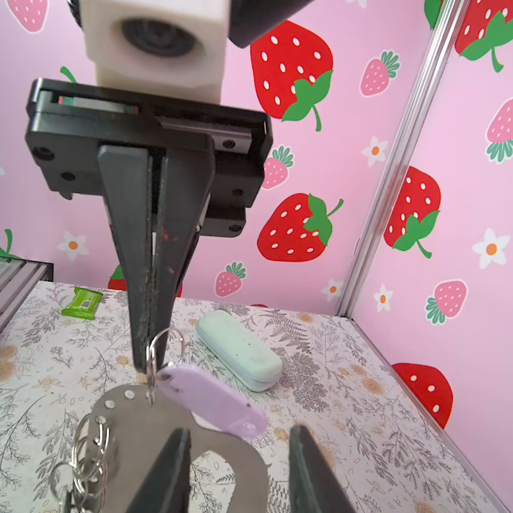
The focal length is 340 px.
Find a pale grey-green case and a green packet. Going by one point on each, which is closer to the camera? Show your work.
Pale grey-green case: pixel (240, 349), depth ≈ 56.6 cm
Green packet: pixel (84, 303), depth ≈ 63.6 cm
Comparison: 56.6 < 63.6
Answer: pale grey-green case
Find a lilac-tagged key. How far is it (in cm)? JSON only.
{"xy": [212, 389], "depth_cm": 12.6}
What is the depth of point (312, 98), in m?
0.720
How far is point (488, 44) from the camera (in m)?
0.618
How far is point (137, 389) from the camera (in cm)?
12.9
